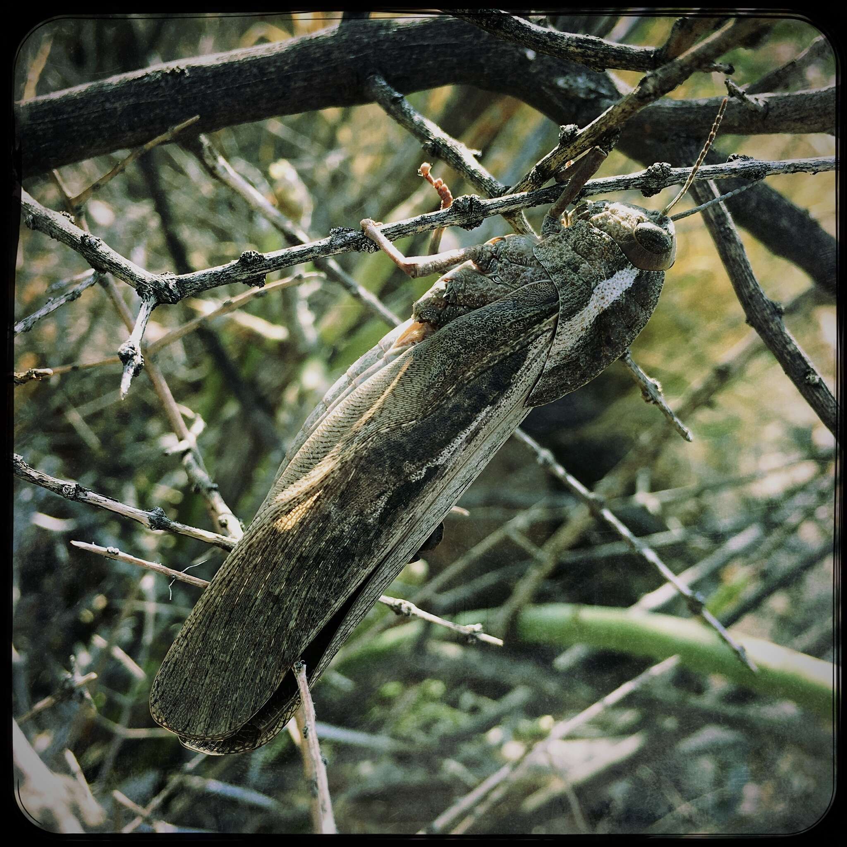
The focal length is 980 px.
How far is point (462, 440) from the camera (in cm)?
9.9
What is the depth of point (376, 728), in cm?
12.7
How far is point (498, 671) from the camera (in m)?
0.129
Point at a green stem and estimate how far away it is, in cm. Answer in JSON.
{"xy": [650, 644], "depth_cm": 13.4}
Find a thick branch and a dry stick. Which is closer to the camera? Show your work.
Thick branch: pixel (337, 83), depth ≈ 12.3 cm
Dry stick: pixel (359, 240), depth ≈ 9.9 cm
Comparison: 9.9 < 12.3
Closer to the camera: dry stick
